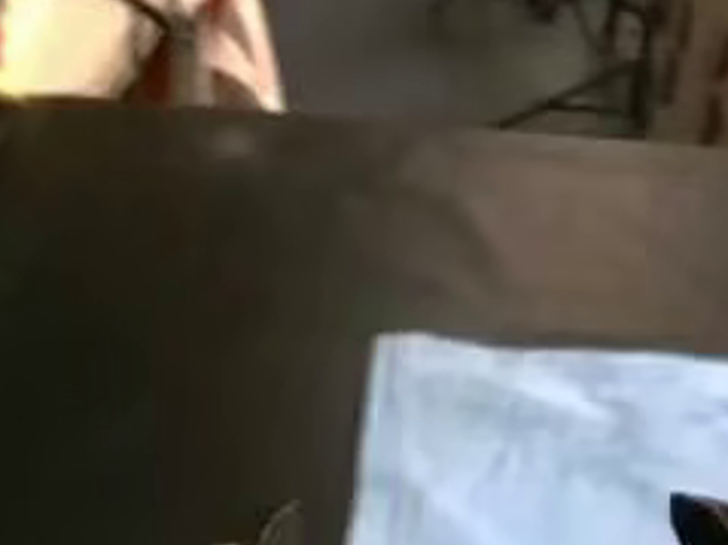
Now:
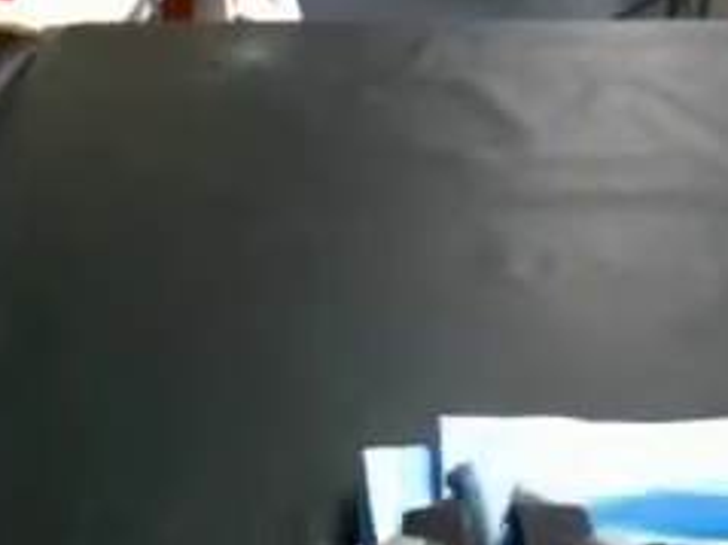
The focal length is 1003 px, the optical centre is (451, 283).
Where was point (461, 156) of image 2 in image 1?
[436, 281]
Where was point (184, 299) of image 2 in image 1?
[154, 423]
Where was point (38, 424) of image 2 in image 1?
out of view
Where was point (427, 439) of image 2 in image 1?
out of view
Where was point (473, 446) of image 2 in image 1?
out of view
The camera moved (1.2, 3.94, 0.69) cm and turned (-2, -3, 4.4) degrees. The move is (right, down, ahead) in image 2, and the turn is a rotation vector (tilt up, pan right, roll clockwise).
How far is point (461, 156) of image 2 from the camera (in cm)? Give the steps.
Match in image 1: (436, 281)
Lens distortion: small
Corrected for the turn = (436, 281) rotated by (2, 3, -4.4) degrees = (487, 245)
Disparity in y = 245 - 156 = 89 px
Pixels from centre = 245 - 283 = -38 px
Depth = (focal length × move down - pixels from centre × move ahead) / disparity = (1003 × 3.94 - (-38) × 0.69) / 89 = (3951.82 - (-26.22)) / 89 = 3978.04 / 89 = 44.7 cm
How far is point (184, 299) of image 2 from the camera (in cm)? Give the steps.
Match in image 1: (154, 423)
Lens distortion: small
Corrected for the turn = (154, 423) rotated by (2, 3, -4.4) degrees = (221, 406)
Disparity in y = 406 - 299 = 107 px
Pixels from centre = 406 - 283 = 123 px
Depth = (focal length × move down - pixels from centre × move ahead) / disparity = (1003 × 3.94 - 123 × 0.69) / 107 = (3951.82 - 84.87) / 107 = 3866.95 / 107 = 36.1 cm
